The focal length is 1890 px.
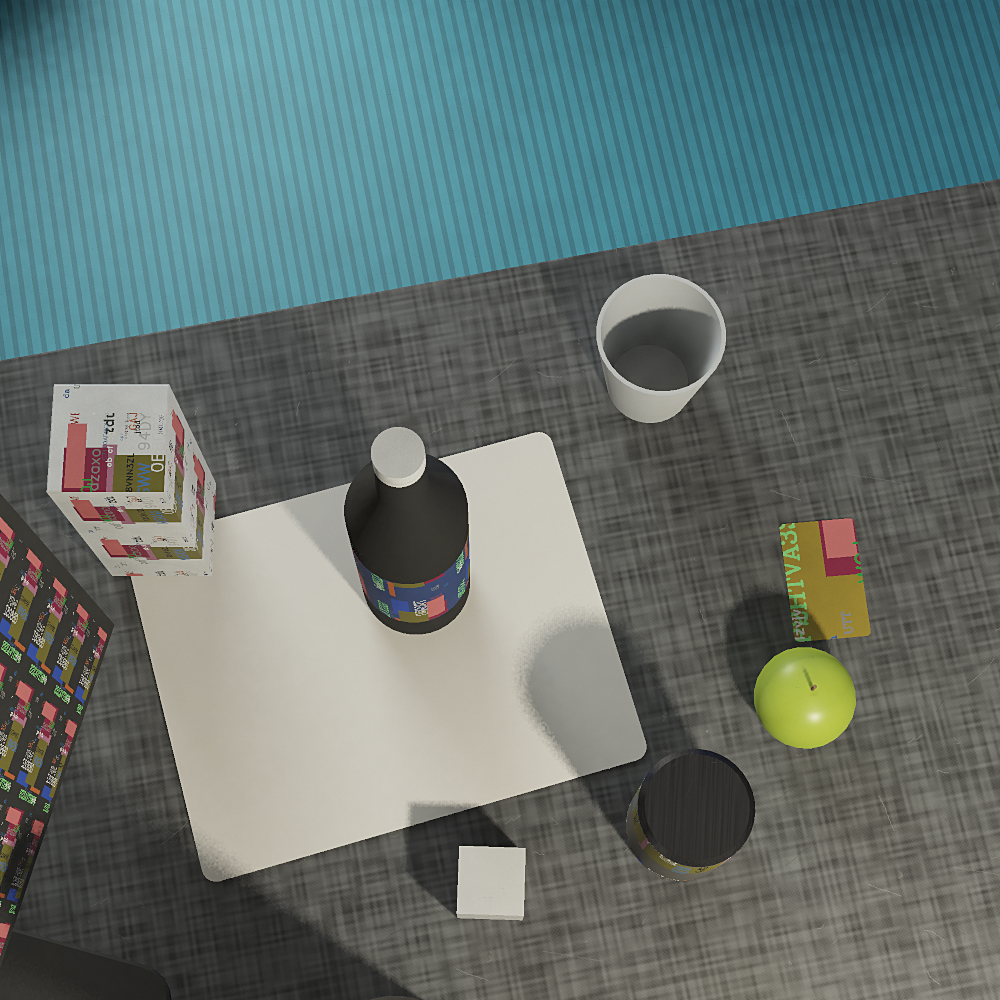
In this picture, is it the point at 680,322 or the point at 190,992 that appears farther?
the point at 680,322

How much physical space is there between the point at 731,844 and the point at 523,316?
43.0 cm

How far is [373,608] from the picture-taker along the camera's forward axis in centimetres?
130.0

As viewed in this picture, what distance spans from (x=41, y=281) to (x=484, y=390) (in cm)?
85.4

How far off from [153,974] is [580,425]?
1.581 ft

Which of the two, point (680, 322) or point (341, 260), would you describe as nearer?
point (680, 322)

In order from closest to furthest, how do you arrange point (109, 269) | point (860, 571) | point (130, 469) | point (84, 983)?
1. point (130, 469)
2. point (84, 983)
3. point (860, 571)
4. point (109, 269)

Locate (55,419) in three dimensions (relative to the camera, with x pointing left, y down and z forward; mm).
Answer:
(269, -49, 1141)

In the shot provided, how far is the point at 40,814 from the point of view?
1.111m

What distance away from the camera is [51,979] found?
1.245 meters

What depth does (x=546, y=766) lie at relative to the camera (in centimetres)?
129.6

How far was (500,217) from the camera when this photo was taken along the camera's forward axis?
208.2 centimetres

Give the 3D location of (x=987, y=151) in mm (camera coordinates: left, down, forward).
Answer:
(-545, -390, 2109)

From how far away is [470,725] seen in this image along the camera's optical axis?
130.3cm

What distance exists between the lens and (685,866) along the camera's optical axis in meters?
1.179

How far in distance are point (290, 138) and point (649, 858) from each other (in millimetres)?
1135

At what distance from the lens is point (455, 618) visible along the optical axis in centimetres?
132.4
